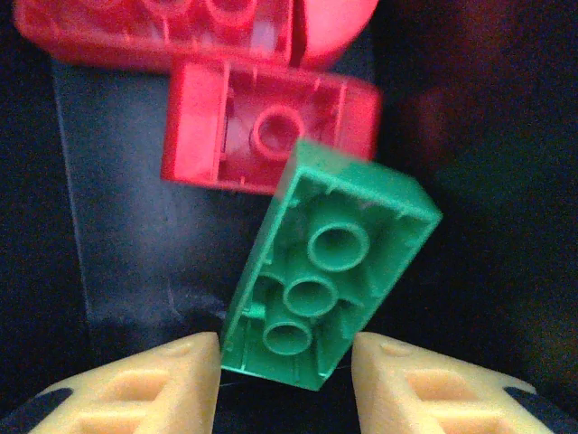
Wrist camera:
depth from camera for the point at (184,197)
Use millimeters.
That's 120 millimeters.
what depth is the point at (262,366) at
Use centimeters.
Roughly 10.6 centimeters from the viewpoint.
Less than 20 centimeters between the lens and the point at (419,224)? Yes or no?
yes
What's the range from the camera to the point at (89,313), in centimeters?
The point at (89,313) sits about 11.9 centimeters away.
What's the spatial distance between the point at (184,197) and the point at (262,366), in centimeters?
Around 6.0 centimeters.
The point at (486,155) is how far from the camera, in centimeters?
Roughly 7.6 centimeters.
